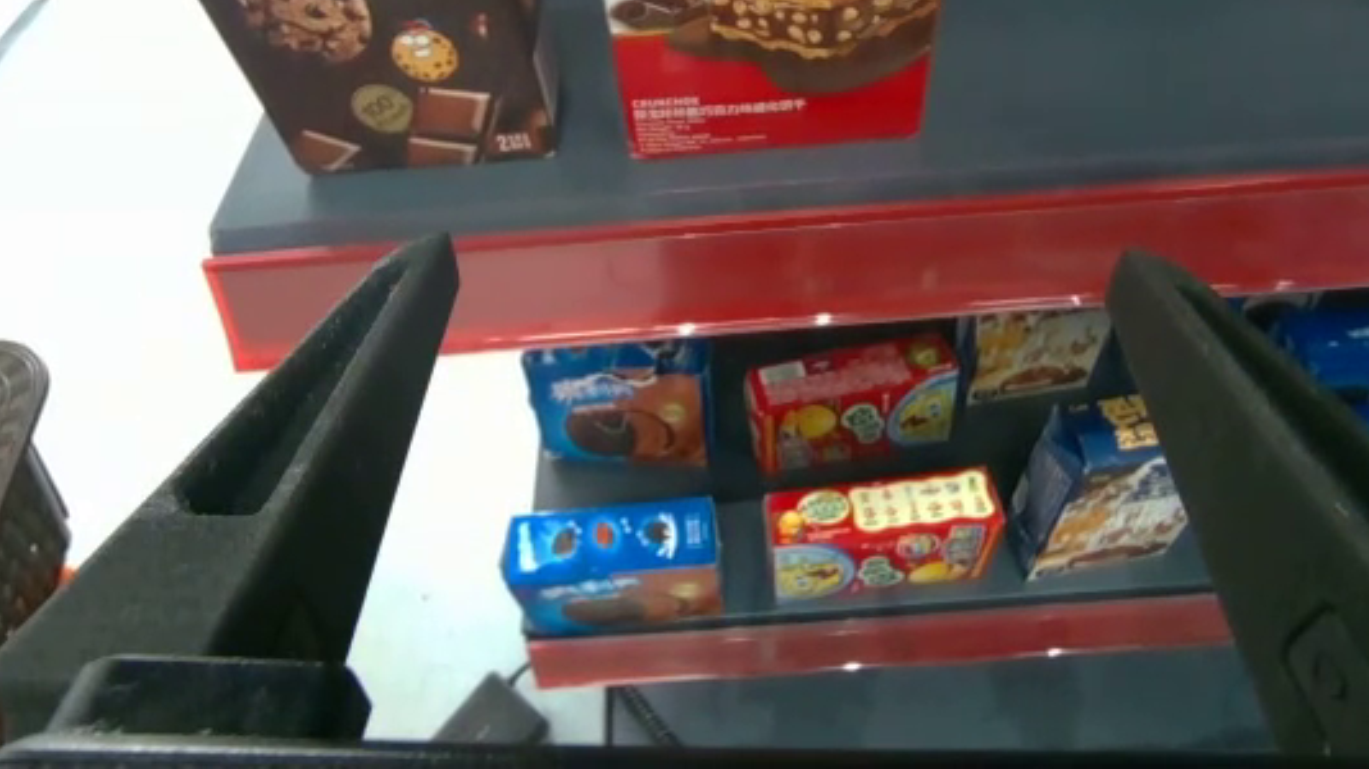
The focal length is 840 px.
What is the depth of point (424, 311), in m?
0.12
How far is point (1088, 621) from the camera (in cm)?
56.1
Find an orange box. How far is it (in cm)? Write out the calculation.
Position in the image: (883, 534)
Opposite edges: (772, 549), (1004, 519)
Span in the image = sqrt((1004 - 772)**2 + (549 - 519)**2) = 234 px
Physical span ~ 14.6 cm
Distance from the camera = focal length * physical span / span in the image = 840 * 14.6 / 234 = 52.4 cm
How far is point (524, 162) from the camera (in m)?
0.28
